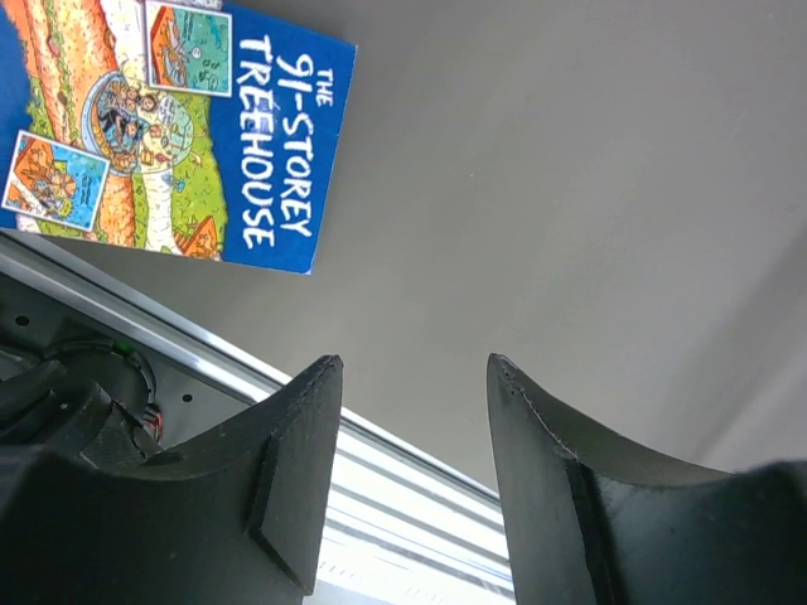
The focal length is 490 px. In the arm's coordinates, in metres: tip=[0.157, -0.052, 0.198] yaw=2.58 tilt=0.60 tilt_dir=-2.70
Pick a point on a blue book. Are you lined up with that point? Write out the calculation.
Blue book: at (169, 126)
Going straight down, the gripper lands at: (320, 242)
Gap right in the image ≈ -0.072 m
Gap up in the image ≈ 0.067 m
Image right, in the arm's axes = (cos(yaw), sin(yaw)) = (cos(2.58), sin(2.58)) = (-0.846, 0.533)
Image up, in the arm's axes = (-sin(yaw), cos(yaw)) = (-0.533, -0.846)
Move = gap right × image right + gap up × image up = -0.072 × (-0.846, 0.533) + 0.067 × (-0.533, -0.846) = (0.025, -0.095) m
Goal = tip + move = (0.157, -0.052) + (0.025, -0.095) = (0.182, -0.147) m
Length of the move = √(0.025² + (-0.095)²) = 0.098 m
Lined up (within 0.02 m)? 0.098 ≥ 0.02, so no
